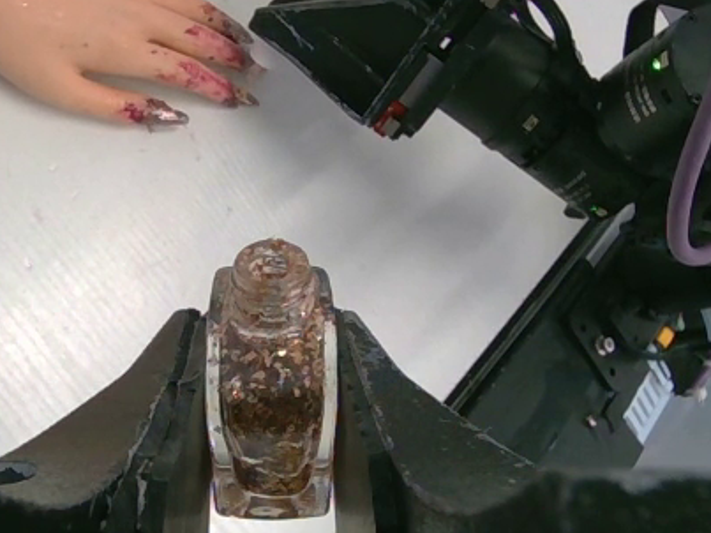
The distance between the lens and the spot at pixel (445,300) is 50 cm.
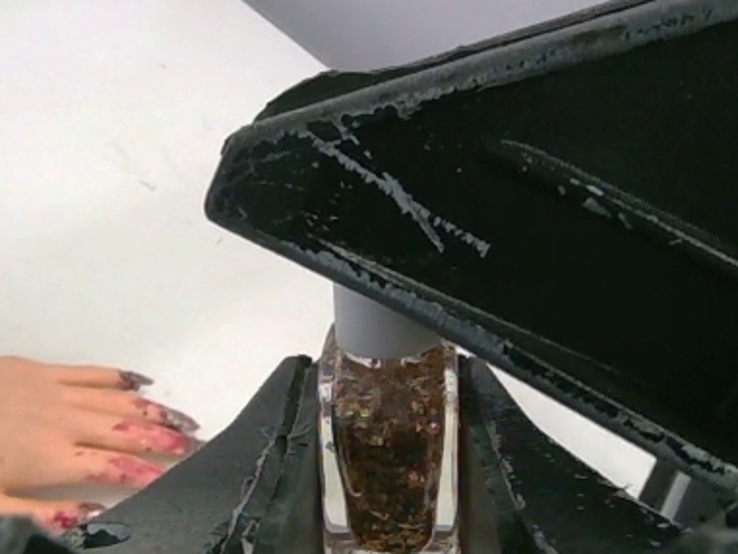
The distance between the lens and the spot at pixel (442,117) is 10 cm.
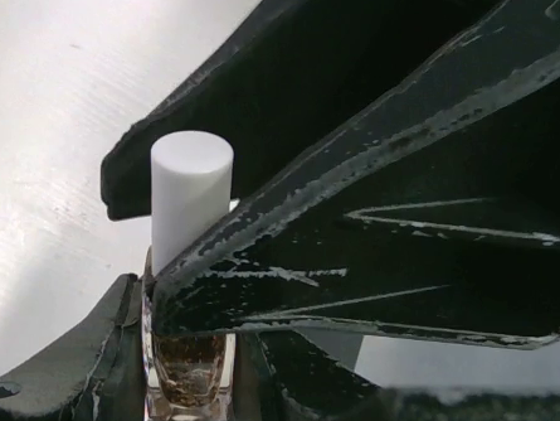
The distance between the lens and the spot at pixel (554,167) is 11 cm.
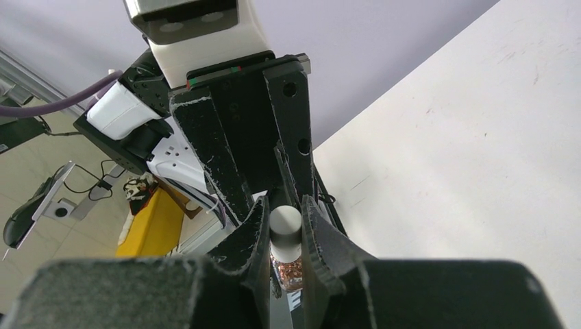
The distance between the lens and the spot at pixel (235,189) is 16 cm.
